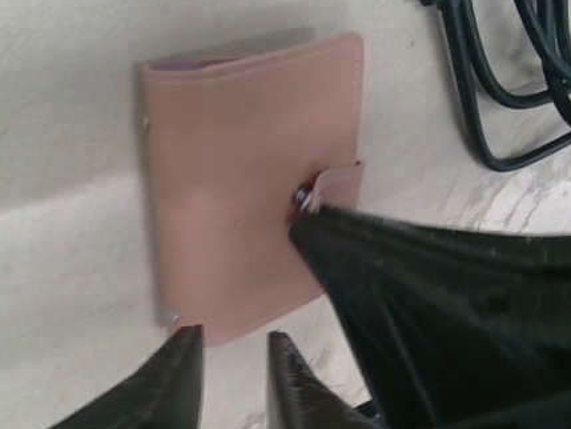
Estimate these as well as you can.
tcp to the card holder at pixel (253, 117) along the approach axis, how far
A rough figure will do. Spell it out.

seventy millimetres

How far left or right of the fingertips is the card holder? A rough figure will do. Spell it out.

five millimetres to the right

